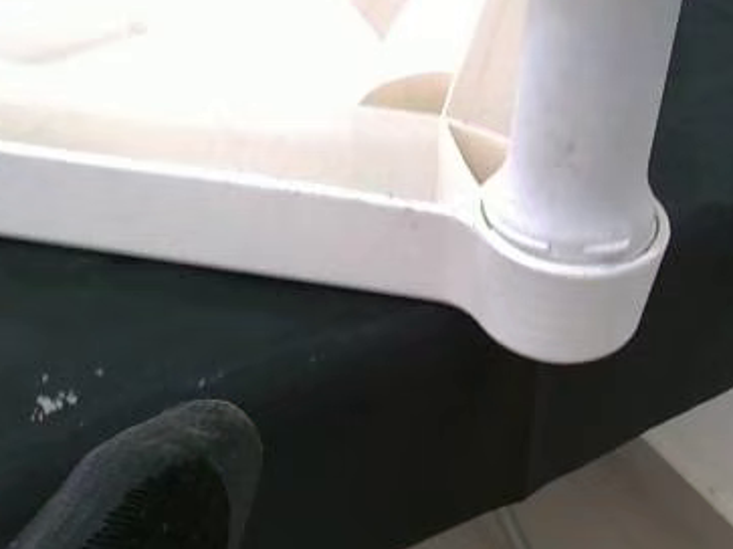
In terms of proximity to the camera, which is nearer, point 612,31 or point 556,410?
point 612,31

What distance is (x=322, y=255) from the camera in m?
0.25

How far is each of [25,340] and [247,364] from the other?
2.55 inches

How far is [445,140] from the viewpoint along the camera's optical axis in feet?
0.85

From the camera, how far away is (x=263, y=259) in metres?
0.26

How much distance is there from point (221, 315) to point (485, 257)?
8.1 centimetres

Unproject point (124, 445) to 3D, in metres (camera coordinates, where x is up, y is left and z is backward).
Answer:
(-0.017, 0.023, -0.083)

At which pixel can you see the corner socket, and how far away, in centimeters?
(566,277), 22.1 centimeters

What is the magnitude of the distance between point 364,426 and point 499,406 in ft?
0.17

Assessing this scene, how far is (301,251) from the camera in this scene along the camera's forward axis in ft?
0.84

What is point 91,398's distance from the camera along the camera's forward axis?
0.23 meters

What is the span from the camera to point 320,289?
0.26 metres

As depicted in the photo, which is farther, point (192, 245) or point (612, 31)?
point (192, 245)

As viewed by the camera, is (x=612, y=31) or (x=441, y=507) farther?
(x=441, y=507)

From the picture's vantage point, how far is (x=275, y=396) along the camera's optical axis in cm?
23.5

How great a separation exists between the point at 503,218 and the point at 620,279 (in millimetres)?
37

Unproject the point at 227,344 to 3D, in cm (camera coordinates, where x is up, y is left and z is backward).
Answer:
(-2.0, 4.0, -24.4)

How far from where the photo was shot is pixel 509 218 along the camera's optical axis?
0.760ft
